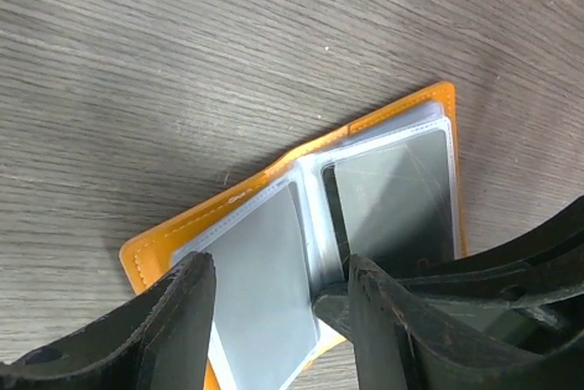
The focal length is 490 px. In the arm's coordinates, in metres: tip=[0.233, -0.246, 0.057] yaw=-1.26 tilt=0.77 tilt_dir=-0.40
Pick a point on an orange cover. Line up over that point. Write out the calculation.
Orange cover: pixel (145, 255)
Going straight down, the gripper lands at: (239, 241)
Offset right in the image ≈ -0.030 m
Offset up in the image ≈ -0.003 m
Image right, in the arm's axes = (cos(yaw), sin(yaw)) = (cos(-1.26), sin(-1.26)) = (0.306, -0.952)
Image up, in the arm's axes = (-sin(yaw), cos(yaw)) = (0.952, 0.306)
Move = offset right * image right + offset up * image up = -0.030 * (0.306, -0.952) + (-0.003) * (0.952, 0.306) = (-0.012, 0.028) m
Target = tip + move = (0.233, -0.246) + (-0.012, 0.028) = (0.221, -0.218) m
Length of the move = sqrt((-0.012)^2 + 0.028^2) = 0.030 m
Already lined up (within 0.02 m)? 0.030 >= 0.02, so no
